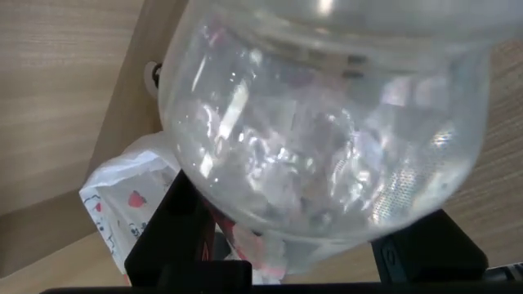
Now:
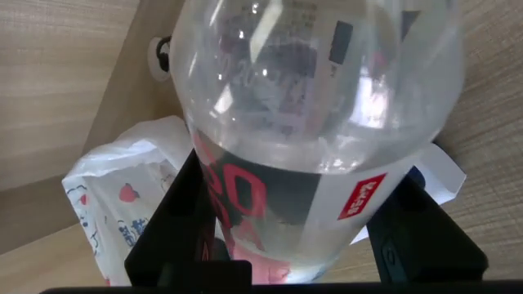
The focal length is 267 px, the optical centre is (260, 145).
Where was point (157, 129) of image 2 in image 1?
[157, 141]
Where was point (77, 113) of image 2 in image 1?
[83, 132]
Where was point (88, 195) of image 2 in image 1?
[102, 203]
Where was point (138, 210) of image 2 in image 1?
[146, 213]
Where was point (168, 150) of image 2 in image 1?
[169, 158]
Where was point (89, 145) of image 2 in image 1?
[95, 160]
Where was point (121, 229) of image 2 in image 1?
[133, 230]
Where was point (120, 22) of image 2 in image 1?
[118, 51]
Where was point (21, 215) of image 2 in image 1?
[37, 230]
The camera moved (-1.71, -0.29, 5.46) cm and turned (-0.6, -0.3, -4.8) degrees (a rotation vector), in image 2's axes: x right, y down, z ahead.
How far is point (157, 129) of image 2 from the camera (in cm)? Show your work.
Match in image 1: (157, 141)
Lens distortion: small
Without the rotation = (157, 141) rotated by (0.6, 0.3, 4.8) degrees = (159, 130)
Parallax in x = 159 − 157 = 2 px, too small to triangulate
Depth by eye ≈ 33.1 cm
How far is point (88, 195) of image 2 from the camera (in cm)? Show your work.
Match in image 1: (102, 203)
Lens distortion: small
Without the rotation = (102, 203) rotated by (0.6, 0.3, 4.8) degrees = (100, 187)
Parallax in x = 100 − 88 = 12 px
Pixels from centre = 100 − 260 = -160 px
Depth = (focal length × move right − pixels from centre × move ahead) / parallax = (267 × (-1.71) − (-160) × 5.46) / 12 = (-456.57 − (-873.6)) / 12 = 417.03 / 12 = 34.8 cm
